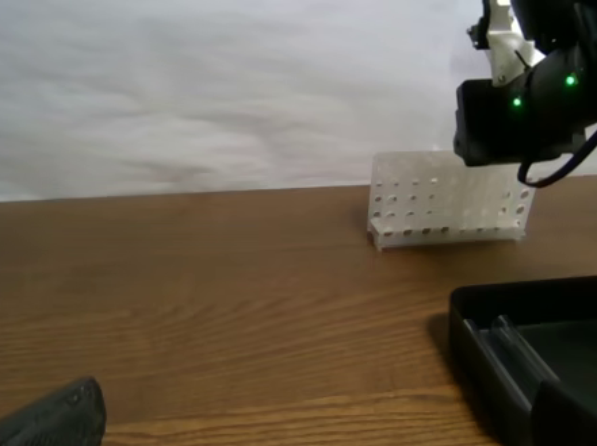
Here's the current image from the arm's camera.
The length of the white perforated plastic rack is about 182 mm.
The true width of the white perforated plastic rack is 101 mm.
The white perforated plastic rack is at a depth of 472 mm.
